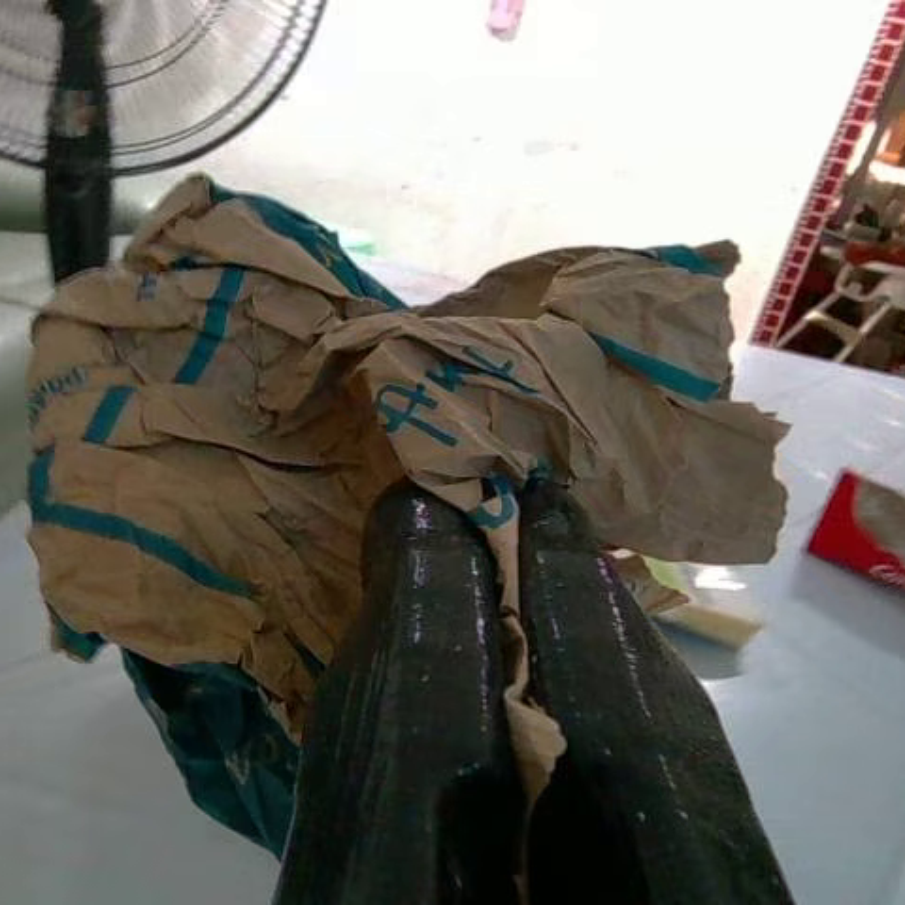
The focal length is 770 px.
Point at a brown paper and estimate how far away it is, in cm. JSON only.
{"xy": [200, 504], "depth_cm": 11.5}
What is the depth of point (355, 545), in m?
0.117
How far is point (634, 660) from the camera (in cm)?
6.6
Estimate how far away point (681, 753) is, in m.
0.060
